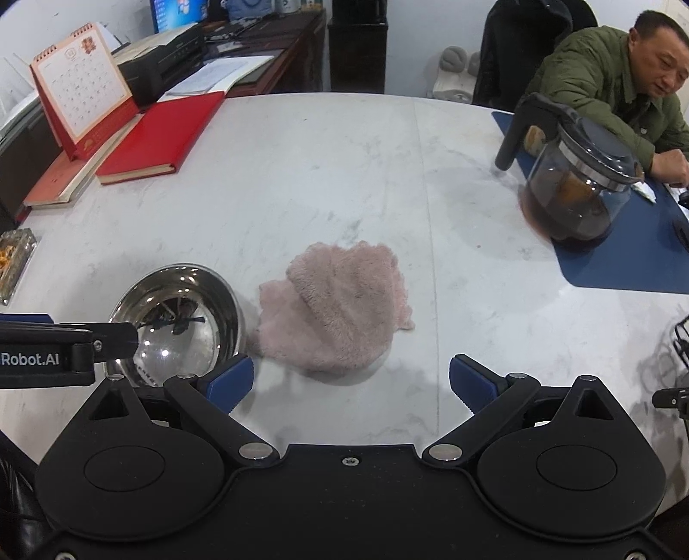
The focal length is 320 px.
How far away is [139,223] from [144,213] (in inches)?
0.81

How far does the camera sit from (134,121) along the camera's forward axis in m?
0.492

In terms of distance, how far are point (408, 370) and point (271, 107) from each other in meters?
0.494

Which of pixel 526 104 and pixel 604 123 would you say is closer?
pixel 526 104

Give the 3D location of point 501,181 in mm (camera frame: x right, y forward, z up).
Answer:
(204, 382, 141)

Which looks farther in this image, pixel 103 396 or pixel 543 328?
pixel 543 328

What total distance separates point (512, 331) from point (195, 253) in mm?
335

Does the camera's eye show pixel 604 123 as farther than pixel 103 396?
Yes

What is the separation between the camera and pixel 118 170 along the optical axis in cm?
39.2

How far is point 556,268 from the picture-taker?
0.307 m

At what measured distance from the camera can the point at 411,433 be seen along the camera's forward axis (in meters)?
0.228

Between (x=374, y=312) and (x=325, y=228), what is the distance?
0.128 meters

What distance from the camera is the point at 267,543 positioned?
0.035 m

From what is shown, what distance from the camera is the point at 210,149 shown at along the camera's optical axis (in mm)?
434

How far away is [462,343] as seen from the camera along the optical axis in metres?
0.267

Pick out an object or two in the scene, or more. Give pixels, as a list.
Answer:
- green jacket [603,82]
- blue mat [637,254]

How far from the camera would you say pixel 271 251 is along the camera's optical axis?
323 mm

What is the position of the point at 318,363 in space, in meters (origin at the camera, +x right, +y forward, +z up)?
(-0.024, 0.234, -0.058)
